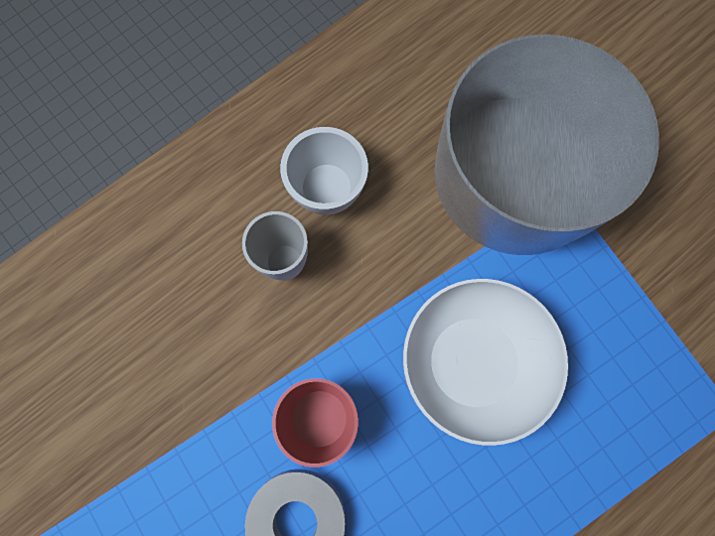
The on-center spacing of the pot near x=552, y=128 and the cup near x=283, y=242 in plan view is 0.213 metres.
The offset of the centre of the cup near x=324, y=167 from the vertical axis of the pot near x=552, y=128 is 0.164 metres.
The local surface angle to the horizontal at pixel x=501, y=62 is 88°.
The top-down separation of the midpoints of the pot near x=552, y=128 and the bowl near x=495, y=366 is 0.166 metres.
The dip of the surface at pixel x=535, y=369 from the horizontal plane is 44°.
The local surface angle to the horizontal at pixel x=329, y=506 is 0°.
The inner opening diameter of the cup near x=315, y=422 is 0.054 metres.
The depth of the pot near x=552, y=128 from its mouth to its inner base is 0.082 metres.
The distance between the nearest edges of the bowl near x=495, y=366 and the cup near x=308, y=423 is 0.041 metres.
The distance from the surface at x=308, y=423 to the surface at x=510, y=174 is 0.265 metres.
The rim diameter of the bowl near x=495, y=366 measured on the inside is 0.115 metres.
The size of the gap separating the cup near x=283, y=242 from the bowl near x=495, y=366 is 0.091 metres.
